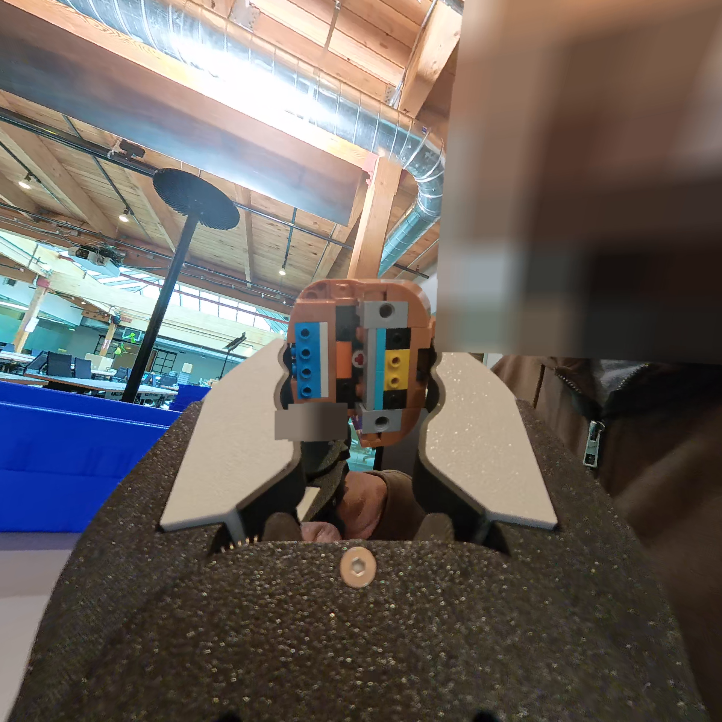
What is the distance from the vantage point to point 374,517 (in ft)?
0.98

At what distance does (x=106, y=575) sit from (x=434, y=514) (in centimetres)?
6.0

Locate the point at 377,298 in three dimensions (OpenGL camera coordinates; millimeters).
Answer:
(6, 23, -111)

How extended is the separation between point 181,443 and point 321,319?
62 millimetres

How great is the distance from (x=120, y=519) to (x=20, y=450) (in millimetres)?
302

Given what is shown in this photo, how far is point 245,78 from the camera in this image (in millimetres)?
1642

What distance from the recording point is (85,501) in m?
0.27

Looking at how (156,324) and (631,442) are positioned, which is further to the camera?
(156,324)

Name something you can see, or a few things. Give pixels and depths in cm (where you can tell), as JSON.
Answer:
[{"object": "silver duct", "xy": [250, 78], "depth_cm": 164.0}, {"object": "skylights", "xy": [129, 273]}]

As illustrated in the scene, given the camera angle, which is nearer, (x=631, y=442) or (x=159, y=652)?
(x=159, y=652)

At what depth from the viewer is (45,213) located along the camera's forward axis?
483.4cm

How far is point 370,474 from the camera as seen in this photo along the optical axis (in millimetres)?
330

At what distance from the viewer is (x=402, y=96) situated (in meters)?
2.04

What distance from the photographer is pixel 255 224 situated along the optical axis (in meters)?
4.49

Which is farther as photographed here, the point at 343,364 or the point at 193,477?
the point at 343,364

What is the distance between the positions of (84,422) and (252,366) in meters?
0.27

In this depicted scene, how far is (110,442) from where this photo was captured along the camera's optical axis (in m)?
0.28

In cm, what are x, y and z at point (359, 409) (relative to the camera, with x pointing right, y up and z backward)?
(-0.1, -2.0, -12.8)
